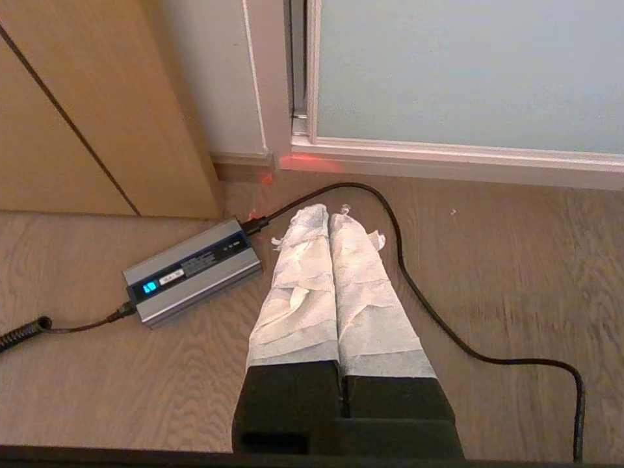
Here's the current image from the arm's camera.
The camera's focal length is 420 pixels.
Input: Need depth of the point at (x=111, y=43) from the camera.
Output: approximately 17.5 inches
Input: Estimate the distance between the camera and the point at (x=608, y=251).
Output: approximately 32.3 inches
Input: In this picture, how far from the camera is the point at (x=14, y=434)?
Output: approximately 26.3 inches
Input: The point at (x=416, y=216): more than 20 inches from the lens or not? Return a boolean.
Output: true
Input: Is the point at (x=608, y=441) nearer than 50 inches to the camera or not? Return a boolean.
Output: true
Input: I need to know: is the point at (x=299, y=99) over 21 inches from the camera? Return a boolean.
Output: true
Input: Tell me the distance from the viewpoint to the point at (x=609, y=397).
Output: approximately 27.9 inches
